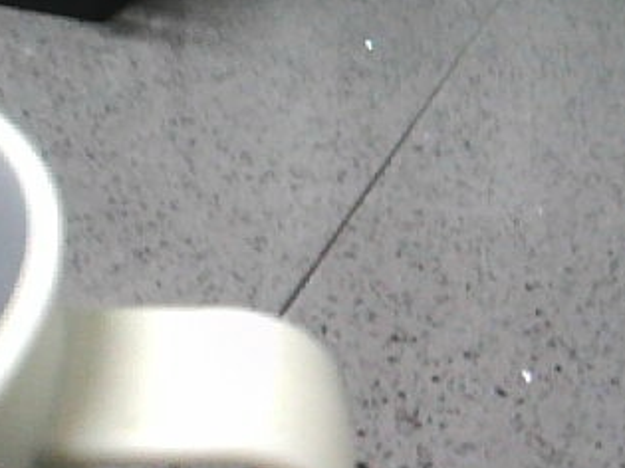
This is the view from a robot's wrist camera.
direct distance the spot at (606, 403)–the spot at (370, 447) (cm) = 5.7
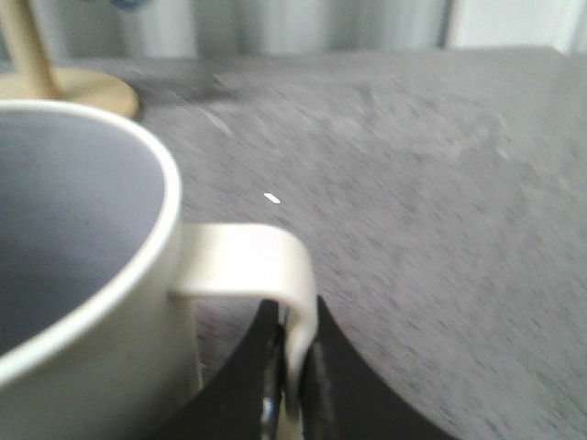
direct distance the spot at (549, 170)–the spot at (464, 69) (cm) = 18.2
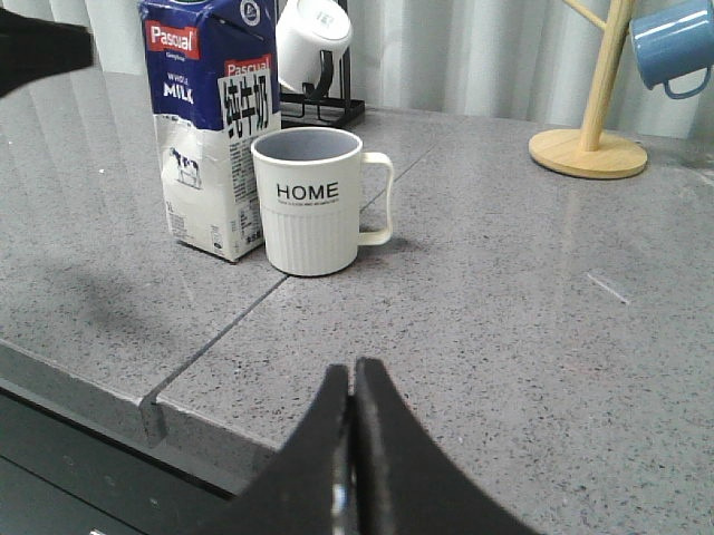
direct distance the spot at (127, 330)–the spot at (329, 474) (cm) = 33.9
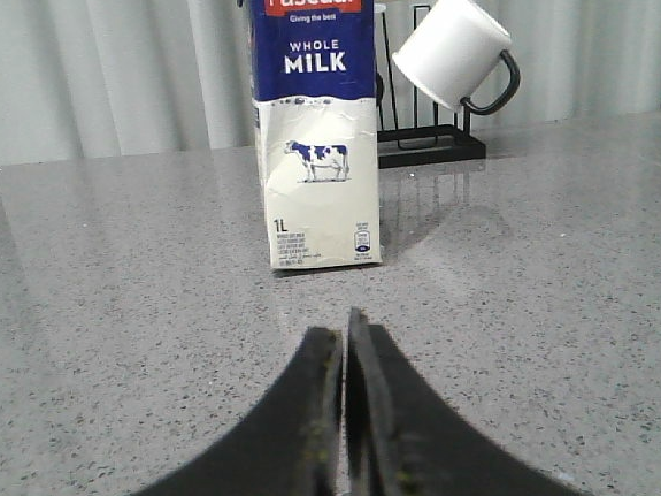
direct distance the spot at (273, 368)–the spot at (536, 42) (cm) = 64.1
